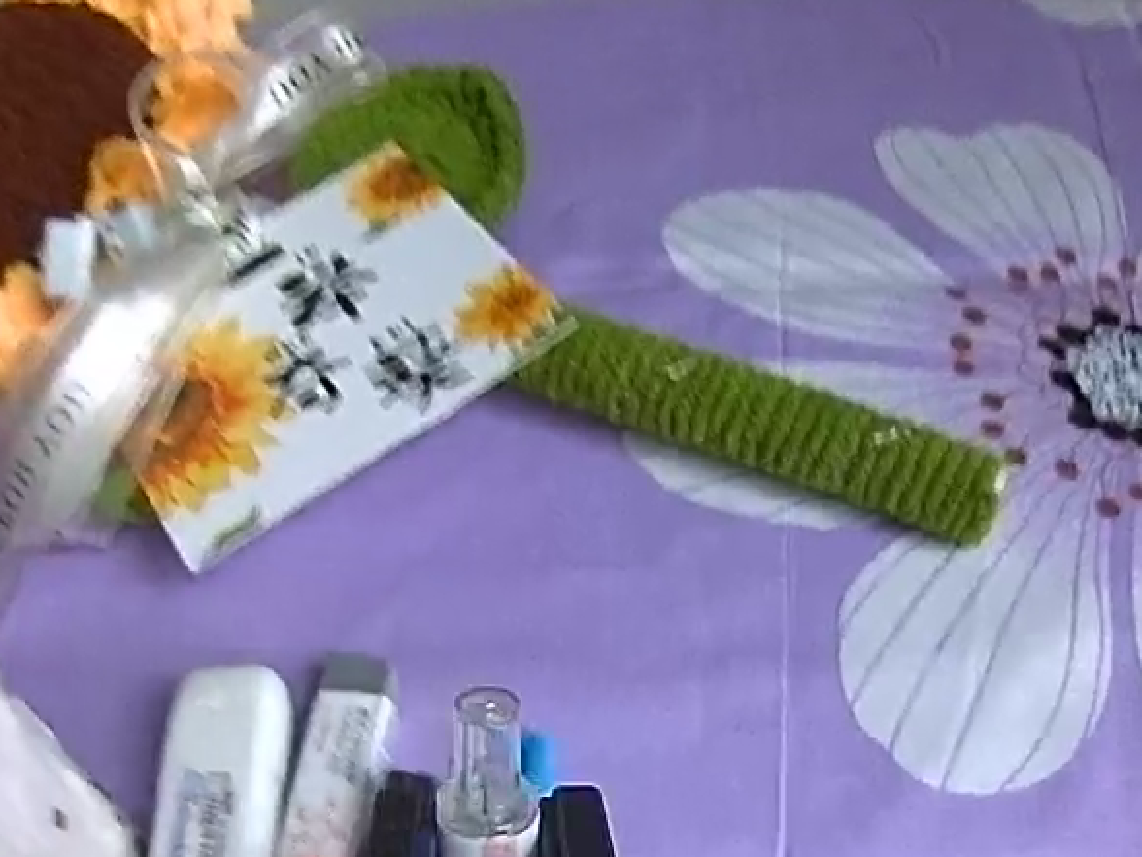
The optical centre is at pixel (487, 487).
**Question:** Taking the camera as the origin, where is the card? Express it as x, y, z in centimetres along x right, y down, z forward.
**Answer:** (-2.6, -5.0, 29.6)

